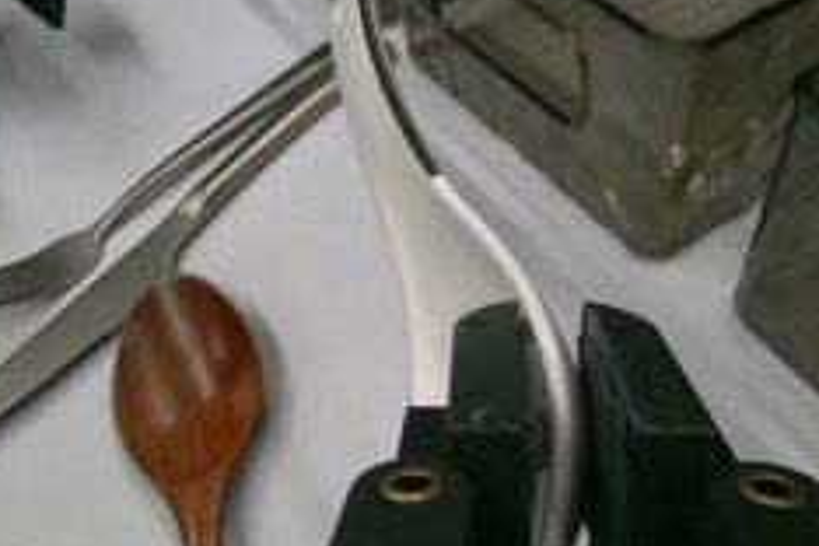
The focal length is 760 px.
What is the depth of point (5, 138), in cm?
31.1
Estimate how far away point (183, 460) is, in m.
0.192
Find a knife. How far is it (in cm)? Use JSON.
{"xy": [89, 320], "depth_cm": 23.5}
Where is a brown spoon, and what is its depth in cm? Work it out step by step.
Location: (187, 372)
Edges: (115, 420), (246, 444)
Apparent size = √((246 - 115)² + (444 - 420)²) = 133 px
Actual size ≈ 3.7 cm
Depth = focal length · actual size / apparent size = 760 · 3.7 / 133 = 21.1 cm
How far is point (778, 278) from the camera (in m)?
0.192
